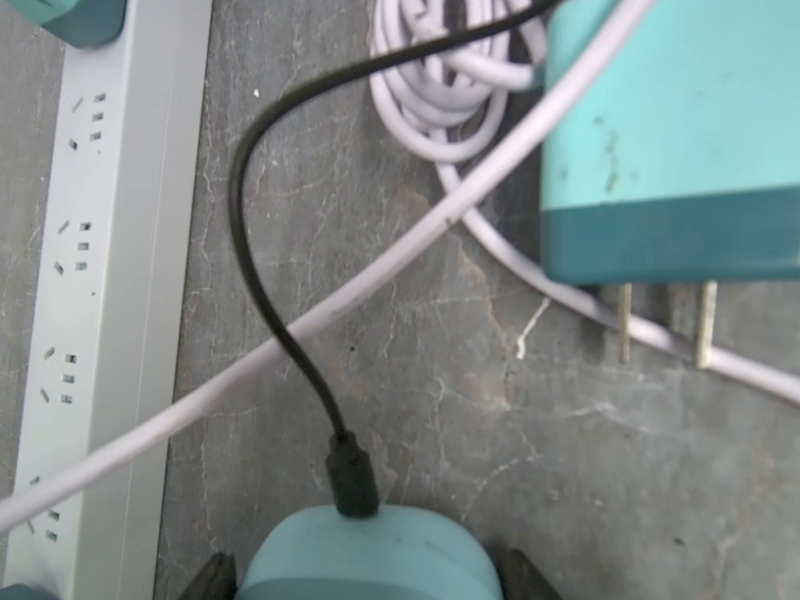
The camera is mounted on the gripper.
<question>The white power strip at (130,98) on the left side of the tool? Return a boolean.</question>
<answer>true</answer>
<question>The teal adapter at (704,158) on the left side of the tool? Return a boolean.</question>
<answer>false</answer>
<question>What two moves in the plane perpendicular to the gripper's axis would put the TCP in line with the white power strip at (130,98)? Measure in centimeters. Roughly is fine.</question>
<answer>left 8; up 9</answer>
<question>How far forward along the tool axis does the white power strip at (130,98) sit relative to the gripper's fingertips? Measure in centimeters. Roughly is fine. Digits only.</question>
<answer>9</answer>
